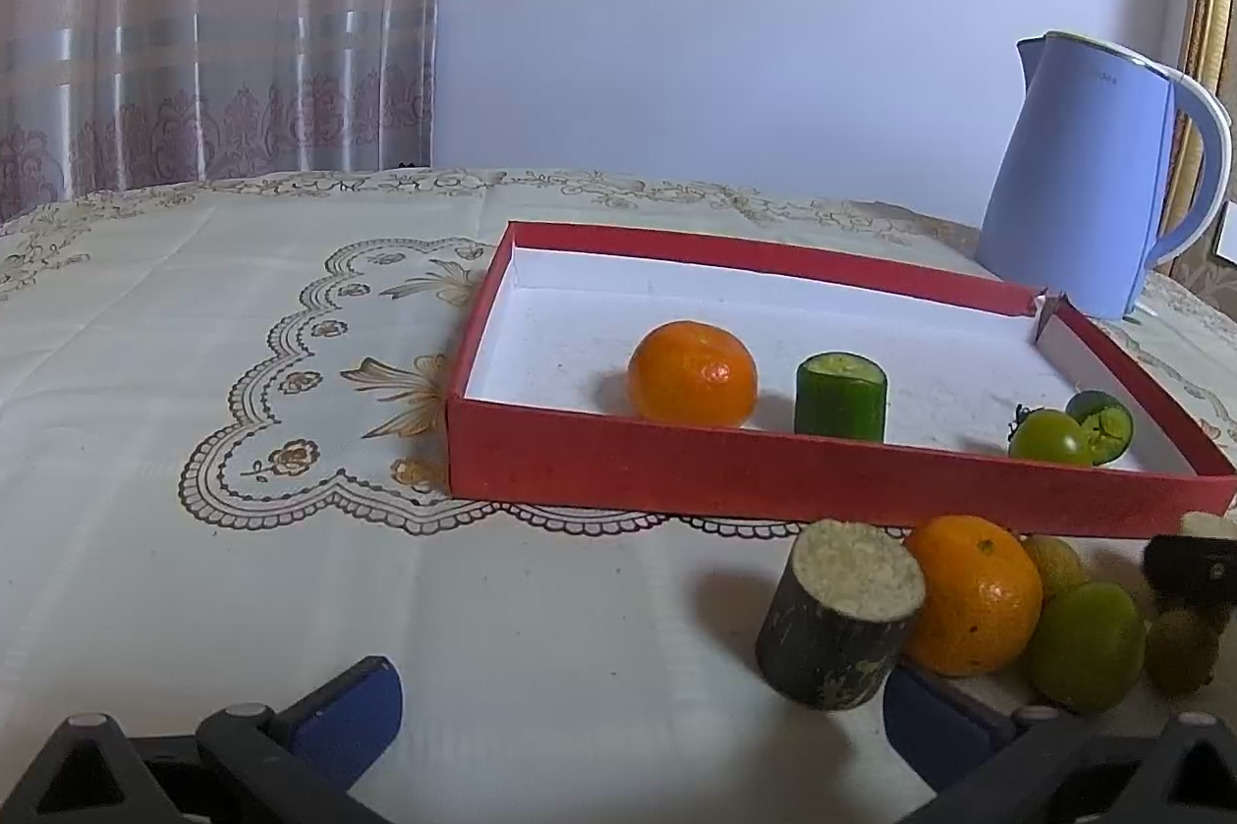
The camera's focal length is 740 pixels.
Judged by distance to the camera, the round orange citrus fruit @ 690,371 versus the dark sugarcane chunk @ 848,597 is farther.
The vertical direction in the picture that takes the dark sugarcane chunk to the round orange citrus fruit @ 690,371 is up.
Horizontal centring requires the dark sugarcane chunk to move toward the left.
